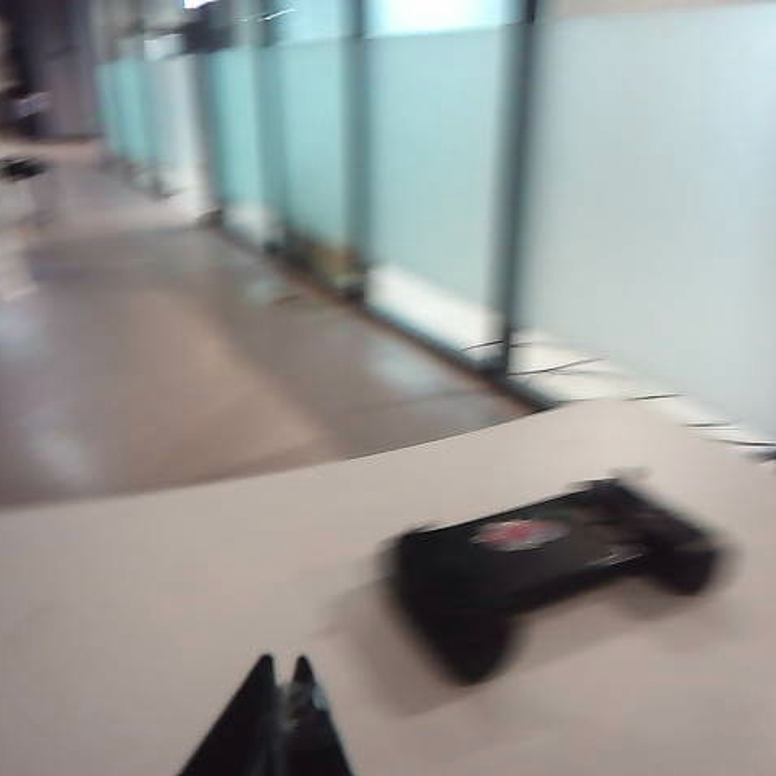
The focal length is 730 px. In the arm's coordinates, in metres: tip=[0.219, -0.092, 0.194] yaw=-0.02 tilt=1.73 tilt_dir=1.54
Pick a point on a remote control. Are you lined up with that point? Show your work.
Remote control: pixel (548, 568)
Where the gripper would land if lowered vertically: below the image
Error right in the image ≈ 0.127 m
Error up in the image ≈ 0.333 m
Image right, in the arm's axes = (cos(yaw), sin(yaw)) = (cos(-0.02), sin(-0.02)) = (1.000, -0.020)
Image up, in the arm's axes = (-sin(yaw), cos(yaw)) = (0.020, 1.000)
Move = error right · image right + error up · image up = 0.127 · (1.000, -0.020) + 0.333 · (0.020, 1.000) = (0.134, 0.330) m
New position = tip + move = (0.219, -0.092) + (0.134, 0.330) = (0.353, 0.238) m
Distance to move = √(0.134² + 0.330²) = 0.356 m
Lined up (within 0.02 m)? 0.356 ≥ 0.02, so no
